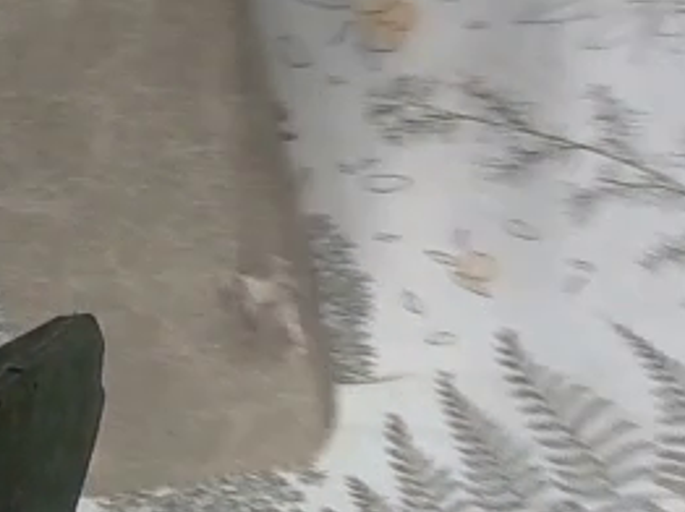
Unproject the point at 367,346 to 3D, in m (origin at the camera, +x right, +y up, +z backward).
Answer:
(0.007, -0.023, -0.265)

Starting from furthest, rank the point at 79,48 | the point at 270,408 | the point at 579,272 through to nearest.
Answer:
1. the point at 579,272
2. the point at 270,408
3. the point at 79,48

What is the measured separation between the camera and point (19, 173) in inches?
8.66

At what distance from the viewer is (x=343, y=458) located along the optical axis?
27.5cm

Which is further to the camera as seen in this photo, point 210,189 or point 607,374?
point 607,374

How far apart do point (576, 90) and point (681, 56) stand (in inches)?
1.04

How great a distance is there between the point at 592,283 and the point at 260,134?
0.096 metres

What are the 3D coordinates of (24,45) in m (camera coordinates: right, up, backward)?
(-0.065, 0.043, -0.212)

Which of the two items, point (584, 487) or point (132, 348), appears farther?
point (584, 487)

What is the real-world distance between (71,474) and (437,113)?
137 mm

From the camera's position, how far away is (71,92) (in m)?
0.214

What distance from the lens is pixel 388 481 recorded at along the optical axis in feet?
0.906

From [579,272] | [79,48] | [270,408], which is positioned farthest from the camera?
[579,272]

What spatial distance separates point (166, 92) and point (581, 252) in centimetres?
11.1

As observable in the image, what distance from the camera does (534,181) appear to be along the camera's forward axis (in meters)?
0.250

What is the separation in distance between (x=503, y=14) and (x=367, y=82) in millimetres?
36

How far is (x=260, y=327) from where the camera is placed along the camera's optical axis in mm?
228

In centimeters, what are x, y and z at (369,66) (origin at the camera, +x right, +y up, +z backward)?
(0.7, 4.6, -24.4)

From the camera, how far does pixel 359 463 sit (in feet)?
0.902

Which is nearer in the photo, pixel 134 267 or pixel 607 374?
pixel 134 267

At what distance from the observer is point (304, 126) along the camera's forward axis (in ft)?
0.816

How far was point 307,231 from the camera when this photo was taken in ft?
0.842

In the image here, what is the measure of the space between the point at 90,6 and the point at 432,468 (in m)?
0.147
